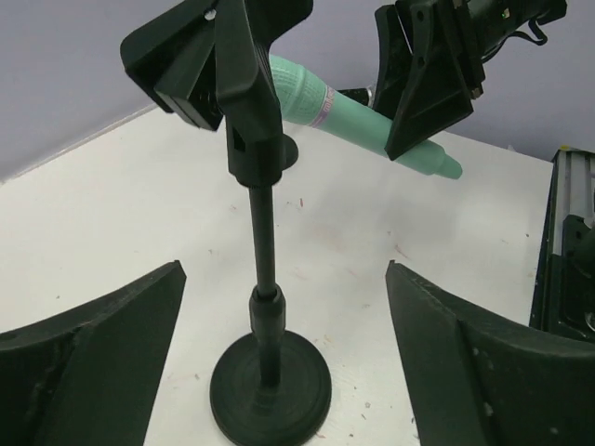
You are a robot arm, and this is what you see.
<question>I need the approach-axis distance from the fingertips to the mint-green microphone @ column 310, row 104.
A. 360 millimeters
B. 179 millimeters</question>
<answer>B</answer>
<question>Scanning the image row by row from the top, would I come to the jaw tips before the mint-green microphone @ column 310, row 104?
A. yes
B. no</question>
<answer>B</answer>
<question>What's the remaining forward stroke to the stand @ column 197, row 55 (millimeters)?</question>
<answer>29 millimeters.</answer>
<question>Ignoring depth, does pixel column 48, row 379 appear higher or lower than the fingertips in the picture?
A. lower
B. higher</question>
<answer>A</answer>
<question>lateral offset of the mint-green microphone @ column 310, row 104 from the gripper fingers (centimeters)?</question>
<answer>Right: 1.5 centimeters.</answer>
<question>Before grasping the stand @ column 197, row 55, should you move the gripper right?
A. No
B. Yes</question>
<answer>A</answer>
